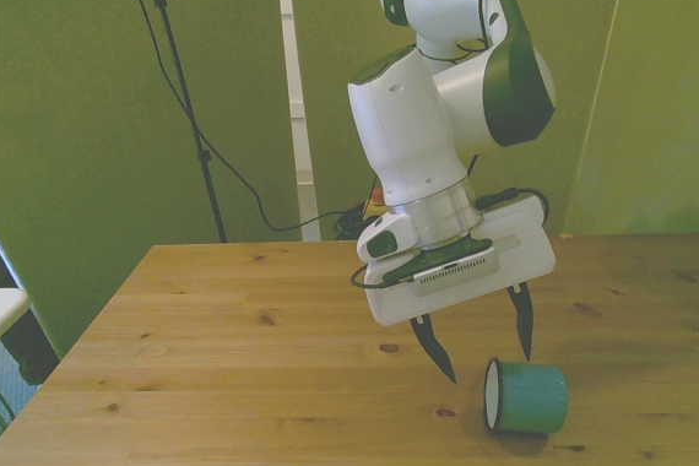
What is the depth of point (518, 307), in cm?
51.3
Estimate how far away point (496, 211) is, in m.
0.486
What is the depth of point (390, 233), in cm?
47.4
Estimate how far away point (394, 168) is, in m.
0.448
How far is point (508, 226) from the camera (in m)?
0.476
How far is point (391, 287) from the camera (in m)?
0.512
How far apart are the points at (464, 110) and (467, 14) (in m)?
0.188
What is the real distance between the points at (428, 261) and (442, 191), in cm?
8.1
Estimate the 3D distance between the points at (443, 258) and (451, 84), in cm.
17.5
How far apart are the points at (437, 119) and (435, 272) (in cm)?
15.3
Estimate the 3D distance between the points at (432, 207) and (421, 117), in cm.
8.2
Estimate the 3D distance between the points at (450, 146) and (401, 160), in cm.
5.2
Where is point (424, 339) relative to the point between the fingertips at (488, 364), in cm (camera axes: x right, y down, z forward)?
-7.5, -3.2, -1.6
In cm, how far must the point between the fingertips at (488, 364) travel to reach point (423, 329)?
9.1
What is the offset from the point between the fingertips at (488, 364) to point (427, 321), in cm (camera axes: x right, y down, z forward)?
-7.4, -5.2, -2.4
